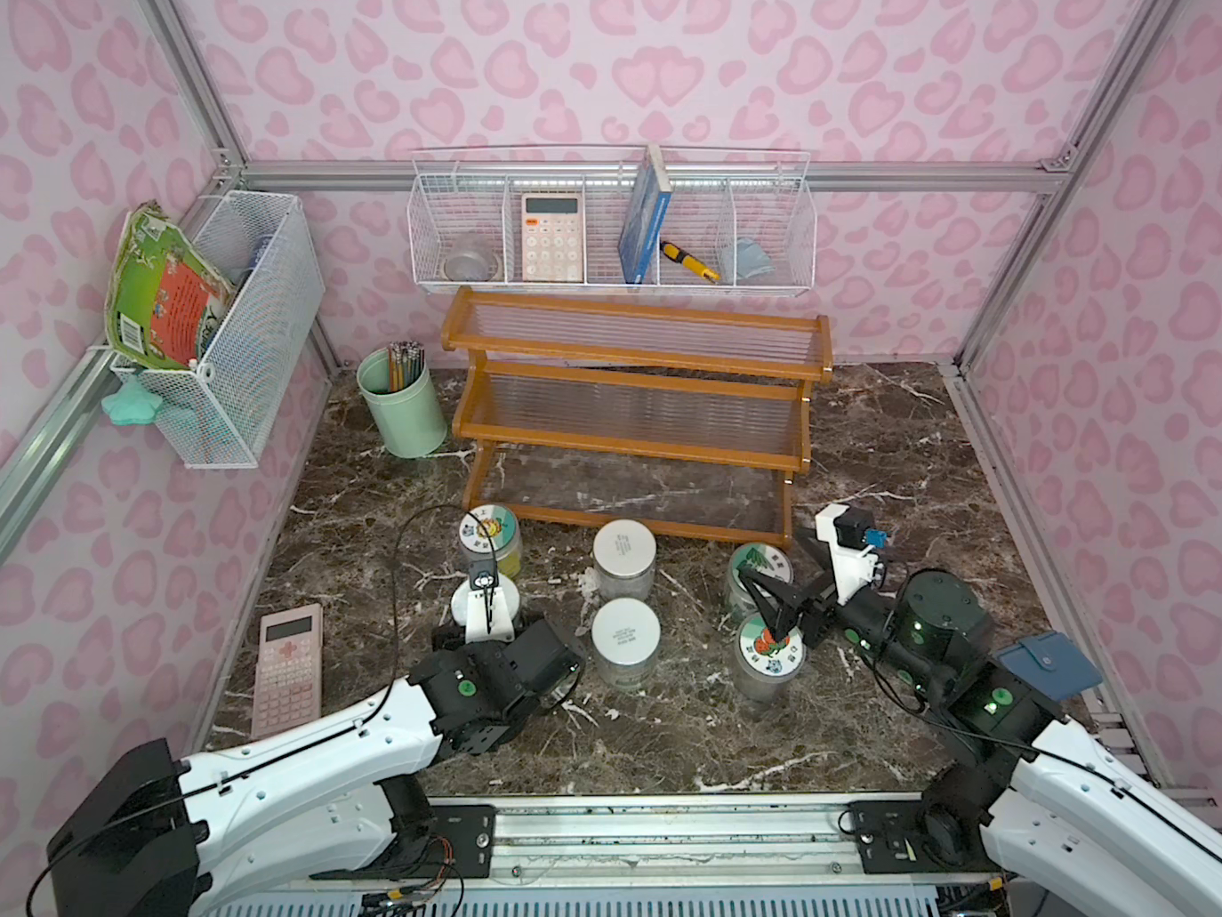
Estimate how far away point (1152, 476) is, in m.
0.87
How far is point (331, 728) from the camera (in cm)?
50.9
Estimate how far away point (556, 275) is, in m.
0.97
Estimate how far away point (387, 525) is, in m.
1.02
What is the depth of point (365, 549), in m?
0.99
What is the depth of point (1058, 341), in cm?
103.3
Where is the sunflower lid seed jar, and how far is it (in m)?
(487, 532), 0.912 m
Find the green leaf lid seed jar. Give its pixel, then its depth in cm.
(764, 557), 88.2 cm
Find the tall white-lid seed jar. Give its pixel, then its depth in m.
(624, 551), 0.878 m
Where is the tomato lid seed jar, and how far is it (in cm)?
(767, 667), 78.9 cm
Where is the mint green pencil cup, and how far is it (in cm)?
(412, 423), 104.8 cm
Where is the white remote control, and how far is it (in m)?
(287, 666), 0.867 m
